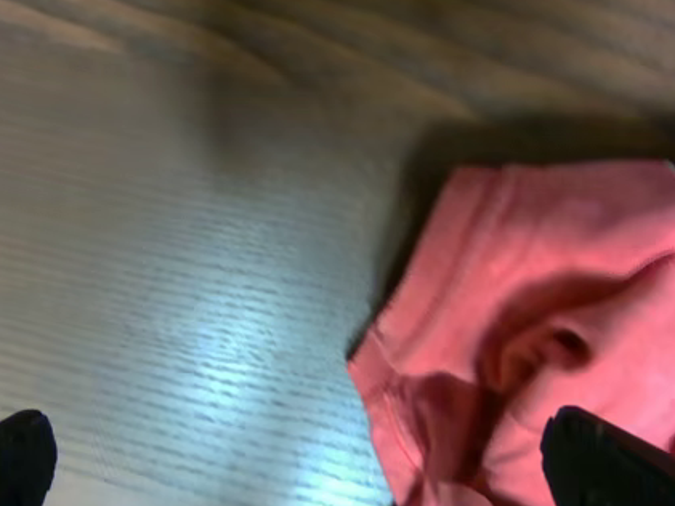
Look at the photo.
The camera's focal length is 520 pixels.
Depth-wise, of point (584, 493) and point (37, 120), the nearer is point (584, 493).
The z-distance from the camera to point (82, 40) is 0.184 m.
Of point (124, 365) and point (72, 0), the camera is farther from point (124, 365).
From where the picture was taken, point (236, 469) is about 0.224 m away.
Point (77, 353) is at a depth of 0.209 m.
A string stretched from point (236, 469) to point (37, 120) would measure 0.164 m.
